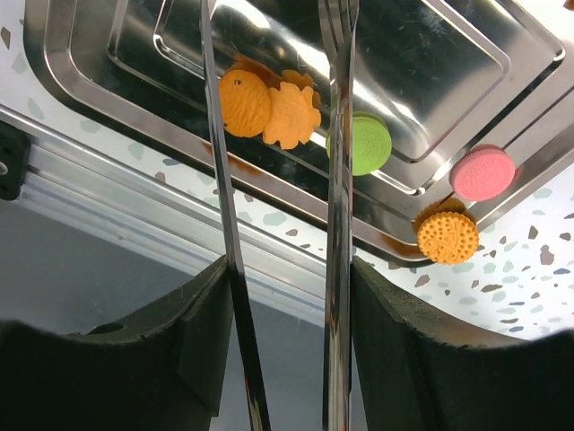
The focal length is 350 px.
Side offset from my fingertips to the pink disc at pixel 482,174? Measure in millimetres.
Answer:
142 right
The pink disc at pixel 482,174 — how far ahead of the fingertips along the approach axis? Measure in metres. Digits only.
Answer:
0.113
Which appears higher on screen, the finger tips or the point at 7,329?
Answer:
the finger tips
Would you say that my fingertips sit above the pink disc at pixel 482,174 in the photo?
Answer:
no
